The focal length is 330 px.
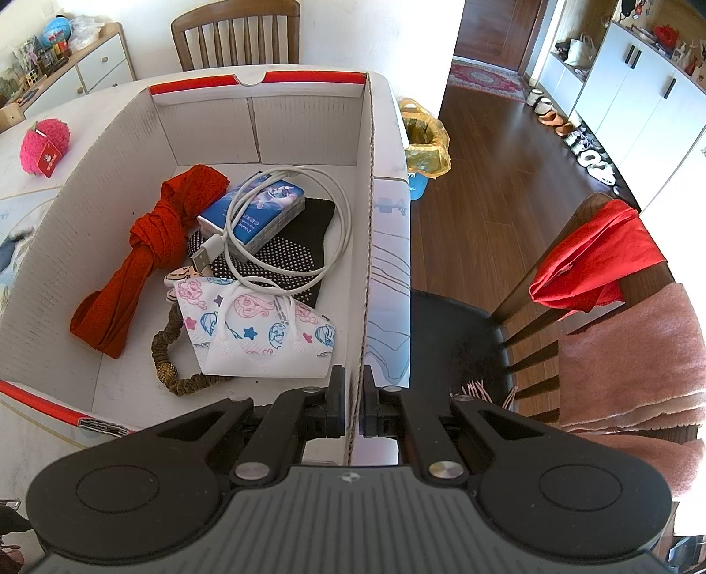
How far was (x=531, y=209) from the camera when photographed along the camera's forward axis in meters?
1.325

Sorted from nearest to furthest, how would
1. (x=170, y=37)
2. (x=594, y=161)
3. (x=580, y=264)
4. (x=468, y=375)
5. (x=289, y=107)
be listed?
(x=289, y=107) < (x=580, y=264) < (x=468, y=375) < (x=170, y=37) < (x=594, y=161)

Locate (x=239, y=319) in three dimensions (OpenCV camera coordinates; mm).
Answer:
(-69, 15, 197)

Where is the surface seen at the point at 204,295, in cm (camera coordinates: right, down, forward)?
(-9.0, 0.0, 19.0)

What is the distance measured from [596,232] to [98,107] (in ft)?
2.719

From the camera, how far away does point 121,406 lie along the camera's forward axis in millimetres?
191

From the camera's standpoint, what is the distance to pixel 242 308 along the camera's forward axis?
0.198 m

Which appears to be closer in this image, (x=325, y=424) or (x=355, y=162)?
(x=325, y=424)

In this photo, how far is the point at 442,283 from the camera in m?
1.105

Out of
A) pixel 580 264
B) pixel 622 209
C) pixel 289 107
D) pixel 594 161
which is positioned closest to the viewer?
pixel 289 107

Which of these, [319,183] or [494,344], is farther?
[494,344]

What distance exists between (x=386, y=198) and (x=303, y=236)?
100 millimetres

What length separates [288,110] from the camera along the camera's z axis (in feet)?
0.833

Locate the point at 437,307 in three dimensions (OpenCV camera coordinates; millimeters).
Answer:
(163, 23, 605)

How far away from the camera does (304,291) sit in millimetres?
223

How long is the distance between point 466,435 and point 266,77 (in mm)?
278

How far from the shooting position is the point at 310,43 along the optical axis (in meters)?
0.914

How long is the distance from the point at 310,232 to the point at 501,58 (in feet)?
9.712

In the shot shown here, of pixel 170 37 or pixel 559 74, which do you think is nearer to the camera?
pixel 170 37

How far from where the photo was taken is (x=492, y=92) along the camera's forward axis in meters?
1.876

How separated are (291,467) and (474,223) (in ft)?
4.373

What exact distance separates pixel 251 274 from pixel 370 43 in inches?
43.93

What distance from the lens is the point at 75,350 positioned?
0.573ft
